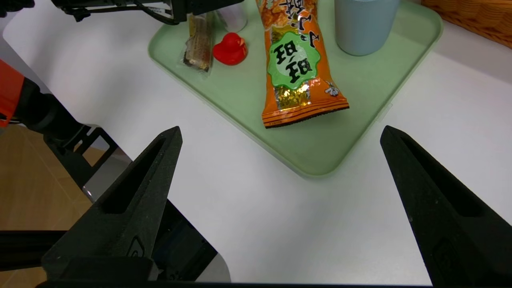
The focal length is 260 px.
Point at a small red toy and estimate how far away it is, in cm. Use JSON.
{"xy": [230, 50], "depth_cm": 37.6}
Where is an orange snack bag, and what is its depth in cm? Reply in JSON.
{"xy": [305, 96], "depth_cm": 32.1}
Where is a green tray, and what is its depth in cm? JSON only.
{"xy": [310, 144], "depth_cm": 33.4}
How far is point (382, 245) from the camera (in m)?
0.282
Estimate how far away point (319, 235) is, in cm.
30.2
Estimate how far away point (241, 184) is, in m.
0.346
